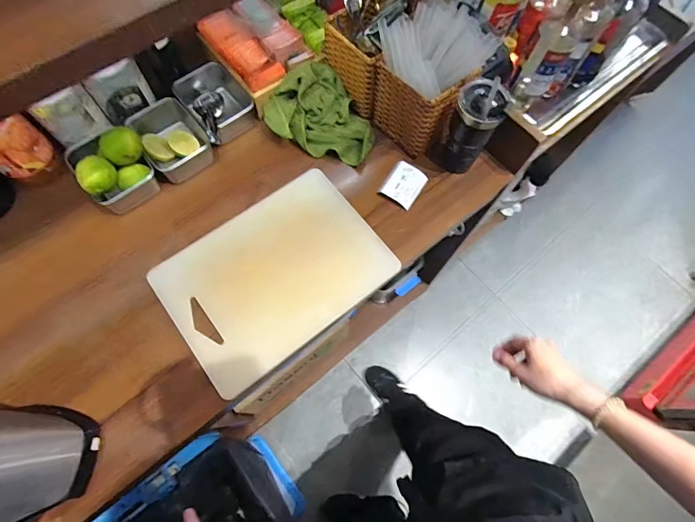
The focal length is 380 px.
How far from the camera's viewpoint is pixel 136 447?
60.2 cm

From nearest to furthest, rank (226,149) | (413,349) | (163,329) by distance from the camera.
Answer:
(163,329)
(226,149)
(413,349)

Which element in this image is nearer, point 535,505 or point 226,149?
point 535,505

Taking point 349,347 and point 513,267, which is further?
point 513,267

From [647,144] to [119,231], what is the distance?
2.05 m

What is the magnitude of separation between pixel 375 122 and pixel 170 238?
437 millimetres

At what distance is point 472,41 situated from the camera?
0.58m

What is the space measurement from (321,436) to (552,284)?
1.07 m

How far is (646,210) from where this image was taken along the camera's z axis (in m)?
1.62

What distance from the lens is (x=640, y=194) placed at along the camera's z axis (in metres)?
1.63

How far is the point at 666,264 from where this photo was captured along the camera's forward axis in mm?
1555

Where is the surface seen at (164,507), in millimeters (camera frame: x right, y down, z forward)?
(-412, 553, 862)

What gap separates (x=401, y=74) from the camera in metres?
0.61

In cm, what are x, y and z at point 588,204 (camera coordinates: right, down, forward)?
(101.3, -23.9, 161.0)

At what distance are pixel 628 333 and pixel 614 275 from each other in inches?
9.21

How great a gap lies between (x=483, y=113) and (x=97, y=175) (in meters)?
0.61

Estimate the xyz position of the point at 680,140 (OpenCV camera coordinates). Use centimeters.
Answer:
(150.7, -54.4, 173.5)

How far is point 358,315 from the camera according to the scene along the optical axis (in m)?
1.39

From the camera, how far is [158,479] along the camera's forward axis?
0.86m

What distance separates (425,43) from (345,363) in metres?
1.07

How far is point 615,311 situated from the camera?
1.52m

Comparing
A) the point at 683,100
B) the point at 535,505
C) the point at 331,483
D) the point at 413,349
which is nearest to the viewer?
the point at 535,505

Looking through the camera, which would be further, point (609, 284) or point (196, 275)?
point (609, 284)
